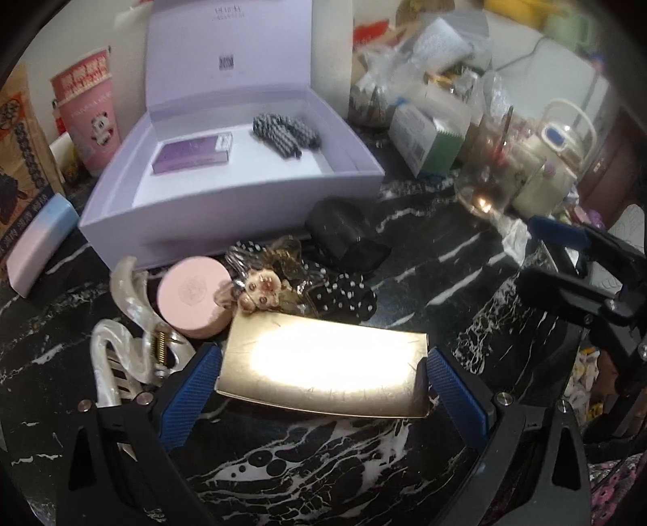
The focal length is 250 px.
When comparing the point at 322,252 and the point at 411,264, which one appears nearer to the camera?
the point at 322,252

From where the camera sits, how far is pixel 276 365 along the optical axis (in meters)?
0.107

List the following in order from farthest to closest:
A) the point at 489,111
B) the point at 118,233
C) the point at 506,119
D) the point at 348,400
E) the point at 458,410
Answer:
the point at 489,111 > the point at 506,119 > the point at 118,233 > the point at 348,400 > the point at 458,410

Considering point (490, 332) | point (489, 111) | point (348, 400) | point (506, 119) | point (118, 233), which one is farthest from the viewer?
point (489, 111)

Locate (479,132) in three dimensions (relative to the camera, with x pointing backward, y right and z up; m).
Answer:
(-0.220, 0.190, 0.170)

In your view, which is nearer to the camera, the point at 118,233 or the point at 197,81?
the point at 118,233

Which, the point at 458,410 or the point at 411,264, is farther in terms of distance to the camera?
the point at 411,264

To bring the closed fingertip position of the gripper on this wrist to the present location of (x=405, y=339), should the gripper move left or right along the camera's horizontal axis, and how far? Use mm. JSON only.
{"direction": "right", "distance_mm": 43}

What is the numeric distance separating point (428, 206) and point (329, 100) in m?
0.211

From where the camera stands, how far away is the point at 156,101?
0.209m

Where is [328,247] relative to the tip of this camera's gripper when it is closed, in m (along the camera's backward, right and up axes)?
(-0.023, 0.004, 0.051)

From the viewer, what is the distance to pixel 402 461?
0.113m

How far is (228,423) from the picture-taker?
116 mm

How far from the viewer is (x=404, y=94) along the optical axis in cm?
25.9

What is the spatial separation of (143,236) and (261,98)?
0.805ft

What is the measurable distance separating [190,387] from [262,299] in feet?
0.175

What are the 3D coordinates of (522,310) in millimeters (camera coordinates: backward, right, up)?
(-186, 199, -37)

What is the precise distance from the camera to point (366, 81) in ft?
0.912

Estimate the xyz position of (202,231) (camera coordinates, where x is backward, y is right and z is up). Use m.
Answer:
(-0.153, -0.082, 0.029)

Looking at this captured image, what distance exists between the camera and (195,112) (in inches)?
9.62

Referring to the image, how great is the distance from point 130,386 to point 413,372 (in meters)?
0.165

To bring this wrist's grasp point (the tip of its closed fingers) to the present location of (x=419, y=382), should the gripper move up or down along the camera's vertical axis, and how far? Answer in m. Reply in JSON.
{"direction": "down", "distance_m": 0.020}

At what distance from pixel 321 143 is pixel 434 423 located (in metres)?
0.289

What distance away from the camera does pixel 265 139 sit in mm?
269

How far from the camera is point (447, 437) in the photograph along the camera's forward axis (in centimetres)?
12.2

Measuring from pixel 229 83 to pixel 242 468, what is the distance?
0.384 meters

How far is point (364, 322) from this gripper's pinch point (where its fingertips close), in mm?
42
